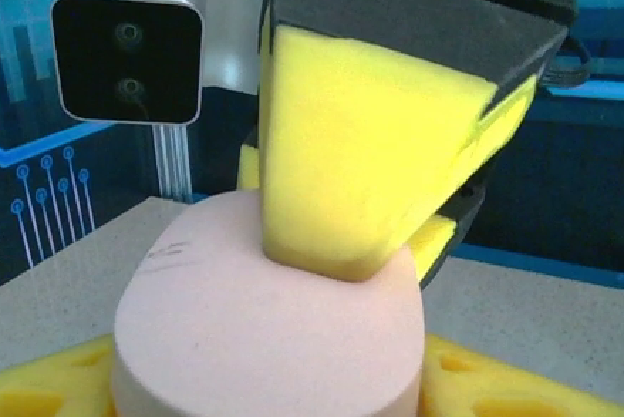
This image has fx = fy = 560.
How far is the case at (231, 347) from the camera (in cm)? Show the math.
Actual size ≈ 3.7 cm
Edges: (115, 347), (424, 347)
Size in the image = 424 - 115 = 309 px
Distance from the camera = focal length * actual size / size in the image = 560 * 3.7 / 309 = 6.7 cm
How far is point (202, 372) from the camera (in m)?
0.061
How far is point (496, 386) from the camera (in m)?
0.070
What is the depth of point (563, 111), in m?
0.612
